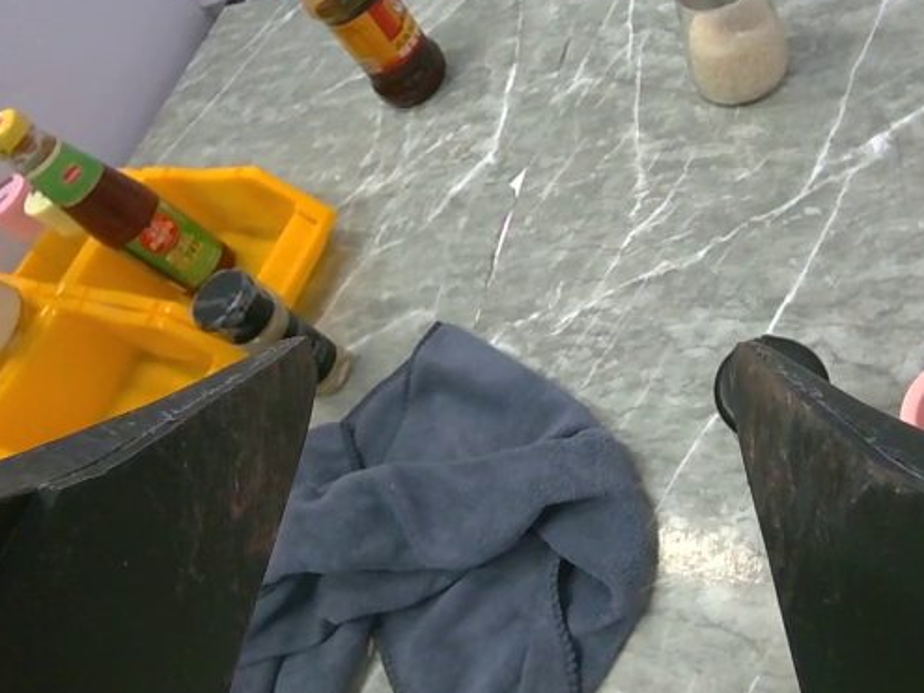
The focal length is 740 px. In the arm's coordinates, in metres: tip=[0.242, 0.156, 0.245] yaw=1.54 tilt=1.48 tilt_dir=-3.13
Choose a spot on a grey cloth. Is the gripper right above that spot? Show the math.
Grey cloth: at (469, 520)
Spot straight below the gripper: (762, 581)
Offset right in the picture: about -0.133 m
Offset up in the picture: about 0.034 m
Picture right, in the arm's axes = (cos(yaw), sin(yaw)) = (cos(1.54), sin(1.54)) = (0.031, 1.000)
Picture up, in the arm's axes = (-sin(yaw), cos(yaw)) = (-1.000, 0.031)
Move = offset right * picture right + offset up * picture up = -0.133 * (0.031, 1.000) + 0.034 * (-1.000, 0.031) = (-0.038, -0.132) m
Target = tip + move = (0.242, 0.156) + (-0.038, -0.132) = (0.204, 0.024) m
Length of the move = sqrt((-0.038)^2 + (-0.132)^2) = 0.137 m
Lined up (within 0.02 m)? 0.137 >= 0.02, so no
